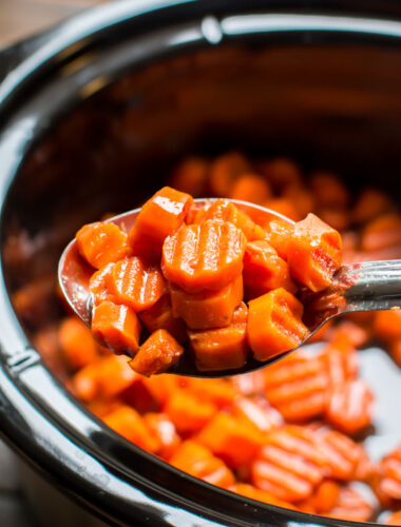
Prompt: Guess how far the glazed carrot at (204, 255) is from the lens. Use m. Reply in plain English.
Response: 0.262 m, roughly.

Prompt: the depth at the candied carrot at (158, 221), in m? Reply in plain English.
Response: Roughly 0.271 m from the viewpoint.

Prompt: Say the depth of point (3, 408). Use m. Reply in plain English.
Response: It's 0.273 m away.

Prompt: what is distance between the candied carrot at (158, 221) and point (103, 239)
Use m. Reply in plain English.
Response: Estimated: 0.024 m.

